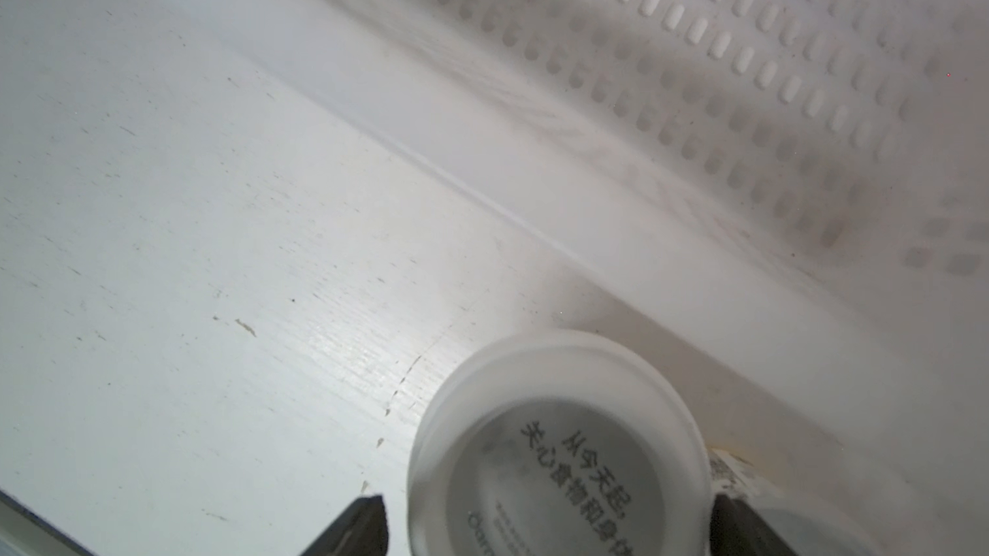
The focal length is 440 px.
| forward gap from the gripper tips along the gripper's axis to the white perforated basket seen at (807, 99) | 4.1 in. |
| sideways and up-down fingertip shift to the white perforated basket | Right: 3.7 in, up: 2.7 in. |
